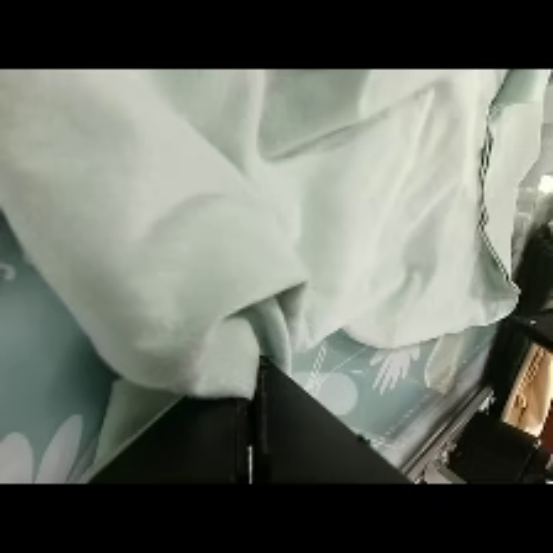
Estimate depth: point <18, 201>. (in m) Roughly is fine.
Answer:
Looks like 0.14 m.
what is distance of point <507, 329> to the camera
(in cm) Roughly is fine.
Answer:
Close to 70 cm.
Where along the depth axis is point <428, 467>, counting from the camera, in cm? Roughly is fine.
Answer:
Somewhere near 61 cm.
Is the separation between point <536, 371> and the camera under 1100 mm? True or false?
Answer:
True.
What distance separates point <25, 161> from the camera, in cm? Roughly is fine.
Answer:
Estimated at 14 cm.
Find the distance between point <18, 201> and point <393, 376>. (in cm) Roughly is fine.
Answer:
Around 35 cm.
